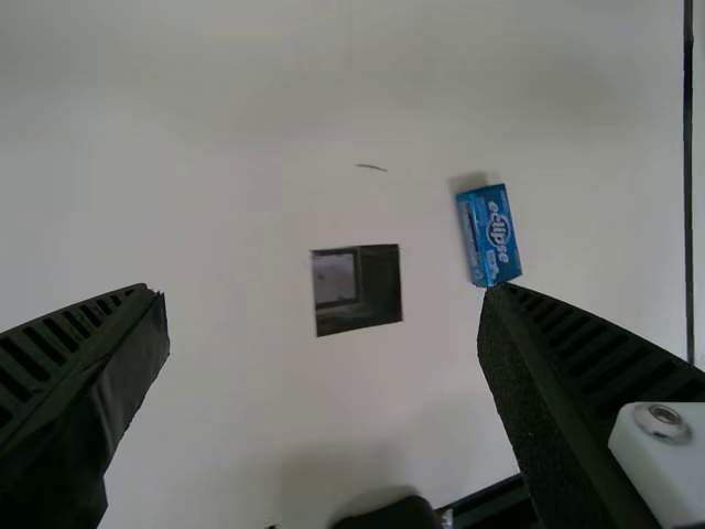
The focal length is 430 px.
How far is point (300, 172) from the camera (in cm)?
28.7
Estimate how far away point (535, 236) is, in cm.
37.8
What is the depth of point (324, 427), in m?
0.302
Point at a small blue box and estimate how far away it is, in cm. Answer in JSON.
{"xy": [483, 208], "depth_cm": 32.7}
